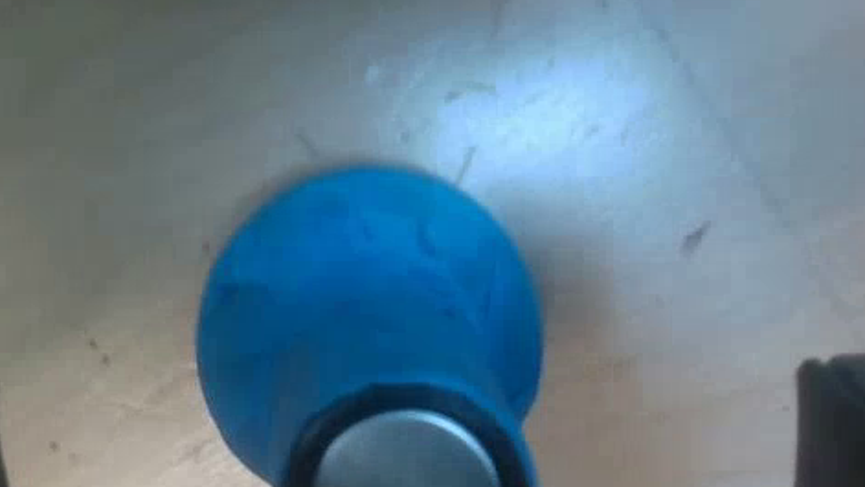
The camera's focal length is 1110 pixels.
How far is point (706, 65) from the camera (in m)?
0.165
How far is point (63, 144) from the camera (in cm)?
16.1
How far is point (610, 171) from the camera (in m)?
0.167
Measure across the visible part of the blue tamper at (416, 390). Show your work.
Real size ≈ 4.9 cm
Edges: (204, 390), (535, 390)
Apparent size = 535 − 204 = 331 px
